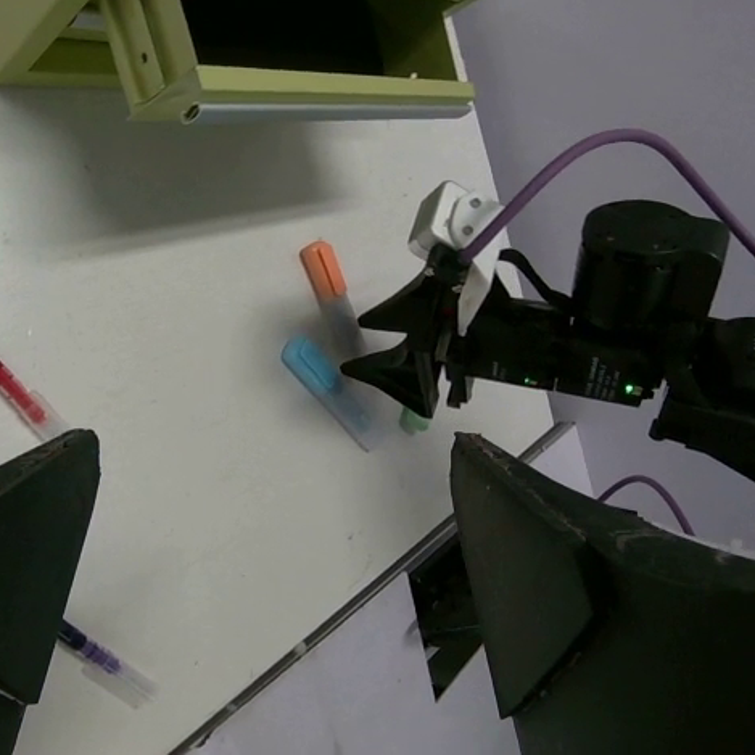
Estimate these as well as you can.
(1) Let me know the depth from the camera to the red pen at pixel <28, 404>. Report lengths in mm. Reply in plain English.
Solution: Close to 328 mm.
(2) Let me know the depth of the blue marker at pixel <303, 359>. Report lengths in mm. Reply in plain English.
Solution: Close to 461 mm.
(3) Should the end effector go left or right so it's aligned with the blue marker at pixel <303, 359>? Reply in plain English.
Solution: right
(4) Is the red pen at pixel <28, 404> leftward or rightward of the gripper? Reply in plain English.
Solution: Left, no doubt.
